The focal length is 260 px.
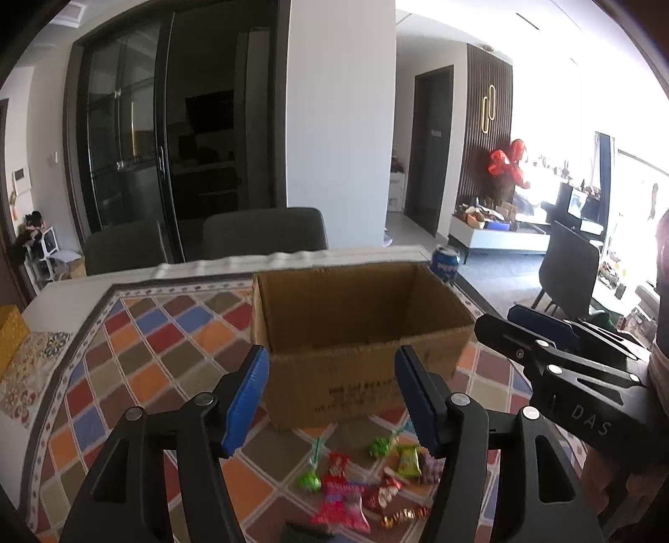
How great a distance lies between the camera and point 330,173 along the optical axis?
1.33 m

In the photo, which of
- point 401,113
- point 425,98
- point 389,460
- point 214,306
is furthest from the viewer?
point 401,113

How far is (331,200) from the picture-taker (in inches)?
56.01

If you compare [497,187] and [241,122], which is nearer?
[241,122]

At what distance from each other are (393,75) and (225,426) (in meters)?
1.61

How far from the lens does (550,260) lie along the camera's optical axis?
1050 millimetres

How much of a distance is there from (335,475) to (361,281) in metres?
0.25

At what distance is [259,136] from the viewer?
129.7cm

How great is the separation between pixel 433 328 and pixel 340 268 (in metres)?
0.15

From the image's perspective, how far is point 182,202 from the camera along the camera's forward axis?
2.92 metres

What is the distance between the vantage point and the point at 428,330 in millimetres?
350

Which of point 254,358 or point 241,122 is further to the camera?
point 241,122

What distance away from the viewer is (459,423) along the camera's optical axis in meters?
0.06

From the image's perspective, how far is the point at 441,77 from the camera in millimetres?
2087

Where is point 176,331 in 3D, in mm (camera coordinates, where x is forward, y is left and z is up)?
(429, 301, -92)

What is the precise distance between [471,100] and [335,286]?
8.678 feet

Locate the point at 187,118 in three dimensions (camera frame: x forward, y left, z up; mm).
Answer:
(2448, 1881, 2162)
